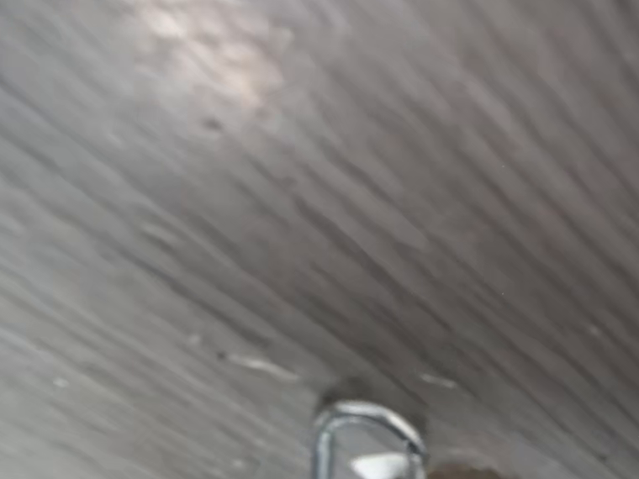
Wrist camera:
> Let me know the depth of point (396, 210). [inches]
2.4
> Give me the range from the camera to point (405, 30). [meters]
0.051
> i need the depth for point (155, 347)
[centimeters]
7.7
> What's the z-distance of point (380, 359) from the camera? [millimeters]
72
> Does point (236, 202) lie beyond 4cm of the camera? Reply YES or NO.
YES
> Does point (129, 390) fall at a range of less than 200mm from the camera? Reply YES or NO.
YES
